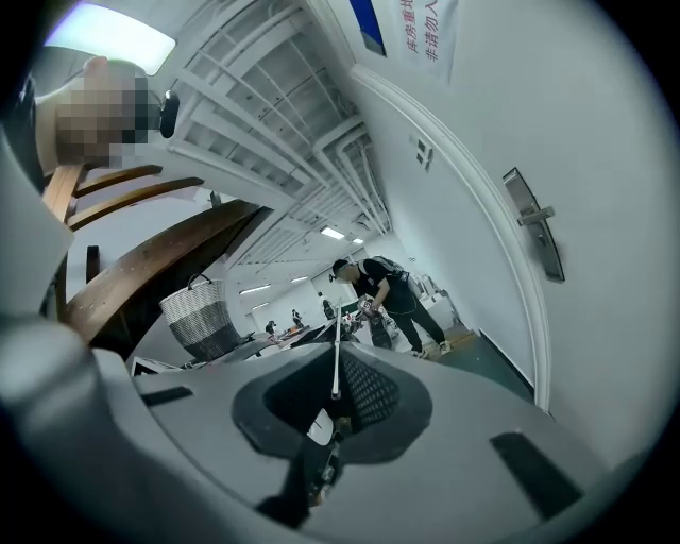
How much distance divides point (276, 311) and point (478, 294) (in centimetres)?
458.5

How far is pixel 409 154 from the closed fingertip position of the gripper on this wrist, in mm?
1140

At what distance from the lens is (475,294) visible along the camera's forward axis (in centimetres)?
104.3

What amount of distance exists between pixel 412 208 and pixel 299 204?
62.03 inches

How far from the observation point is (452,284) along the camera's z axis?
168.3 centimetres

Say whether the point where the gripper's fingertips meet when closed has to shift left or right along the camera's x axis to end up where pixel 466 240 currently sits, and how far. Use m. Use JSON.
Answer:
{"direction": "right", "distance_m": 0.749}

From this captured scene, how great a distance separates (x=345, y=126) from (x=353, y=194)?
1278mm

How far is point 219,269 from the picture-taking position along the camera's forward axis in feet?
7.283

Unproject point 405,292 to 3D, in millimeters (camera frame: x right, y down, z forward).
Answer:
(671, 241, 1579)

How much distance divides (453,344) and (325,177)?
250.5cm

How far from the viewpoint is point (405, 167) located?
1.047m

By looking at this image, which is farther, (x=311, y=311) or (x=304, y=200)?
(x=311, y=311)

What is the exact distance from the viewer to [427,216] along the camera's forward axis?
4.232 ft

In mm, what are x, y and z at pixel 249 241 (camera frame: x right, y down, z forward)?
(-1341, -408, 2160)

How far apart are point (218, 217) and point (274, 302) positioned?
374.6 cm

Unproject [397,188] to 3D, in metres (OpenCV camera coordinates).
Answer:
(0.674, -0.948, 1.705)

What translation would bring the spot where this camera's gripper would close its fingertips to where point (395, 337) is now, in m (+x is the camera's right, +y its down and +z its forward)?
(0.986, 1.148, 2.520)

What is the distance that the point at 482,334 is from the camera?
117.7 cm

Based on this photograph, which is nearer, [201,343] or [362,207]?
[201,343]

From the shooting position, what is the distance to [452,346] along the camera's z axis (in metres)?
1.501

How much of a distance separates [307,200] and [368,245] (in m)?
2.632

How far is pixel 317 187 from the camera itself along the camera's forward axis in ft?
6.637

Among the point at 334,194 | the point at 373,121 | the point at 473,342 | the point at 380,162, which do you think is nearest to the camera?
the point at 373,121

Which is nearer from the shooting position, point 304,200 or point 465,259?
point 465,259

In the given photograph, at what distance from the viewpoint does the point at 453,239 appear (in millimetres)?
998

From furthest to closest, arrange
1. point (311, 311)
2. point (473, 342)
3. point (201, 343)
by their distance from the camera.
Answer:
point (311, 311), point (473, 342), point (201, 343)

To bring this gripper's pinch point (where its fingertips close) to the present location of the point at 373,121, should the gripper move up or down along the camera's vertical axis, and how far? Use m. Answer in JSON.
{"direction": "up", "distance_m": 1.163}
